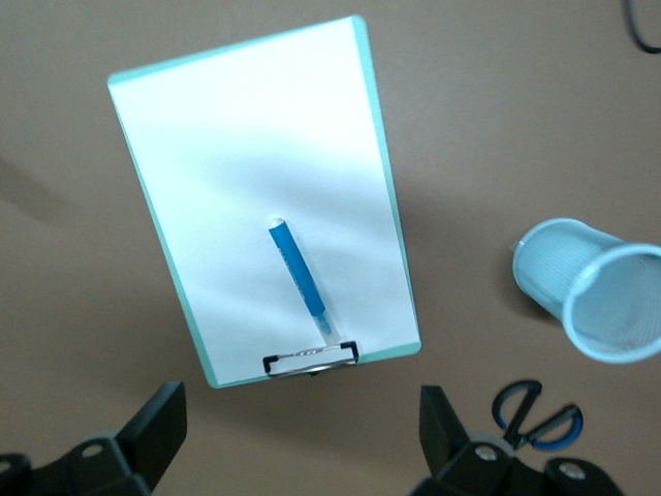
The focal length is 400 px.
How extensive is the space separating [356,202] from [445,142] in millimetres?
93

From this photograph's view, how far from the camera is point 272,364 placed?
0.401 m

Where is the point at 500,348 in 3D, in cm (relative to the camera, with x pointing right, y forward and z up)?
(16.7, 39.8, -9.9)

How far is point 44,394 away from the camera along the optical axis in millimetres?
423

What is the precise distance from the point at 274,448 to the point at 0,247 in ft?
1.121

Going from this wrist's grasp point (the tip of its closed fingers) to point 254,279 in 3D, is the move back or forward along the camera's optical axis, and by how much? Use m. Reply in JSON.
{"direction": "forward", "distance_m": 0.218}

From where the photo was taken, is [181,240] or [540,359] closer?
[181,240]

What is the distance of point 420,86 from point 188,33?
19.8 centimetres

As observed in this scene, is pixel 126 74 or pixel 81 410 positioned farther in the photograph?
pixel 81 410

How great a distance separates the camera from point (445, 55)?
0.329 m

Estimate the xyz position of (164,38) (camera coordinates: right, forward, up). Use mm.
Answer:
(-140, 328, 175)

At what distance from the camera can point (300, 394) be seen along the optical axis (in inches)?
16.41

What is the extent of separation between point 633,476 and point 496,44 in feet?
1.553

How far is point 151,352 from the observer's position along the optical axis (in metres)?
0.407

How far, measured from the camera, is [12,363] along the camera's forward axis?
0.413 meters

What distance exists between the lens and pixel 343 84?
0.335 m

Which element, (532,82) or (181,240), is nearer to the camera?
(532,82)

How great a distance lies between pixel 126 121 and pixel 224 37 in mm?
112

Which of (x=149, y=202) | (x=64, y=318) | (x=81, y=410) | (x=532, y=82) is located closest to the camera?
(x=532, y=82)

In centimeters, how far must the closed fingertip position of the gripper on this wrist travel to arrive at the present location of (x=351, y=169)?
23.1

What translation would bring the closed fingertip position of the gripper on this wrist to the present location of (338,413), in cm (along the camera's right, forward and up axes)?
(1.6, 25.9, -11.4)

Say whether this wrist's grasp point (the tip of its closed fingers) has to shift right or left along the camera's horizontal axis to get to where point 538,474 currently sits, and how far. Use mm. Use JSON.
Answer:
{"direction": "right", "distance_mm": 64}

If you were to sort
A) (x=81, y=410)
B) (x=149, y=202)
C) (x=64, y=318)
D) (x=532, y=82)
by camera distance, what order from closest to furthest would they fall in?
1. (x=532, y=82)
2. (x=149, y=202)
3. (x=64, y=318)
4. (x=81, y=410)

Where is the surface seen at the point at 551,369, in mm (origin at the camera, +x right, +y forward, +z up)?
(222, 403, -122)

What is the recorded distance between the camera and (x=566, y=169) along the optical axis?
35.0cm

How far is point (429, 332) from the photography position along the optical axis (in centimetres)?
39.5

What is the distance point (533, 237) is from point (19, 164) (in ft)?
1.537
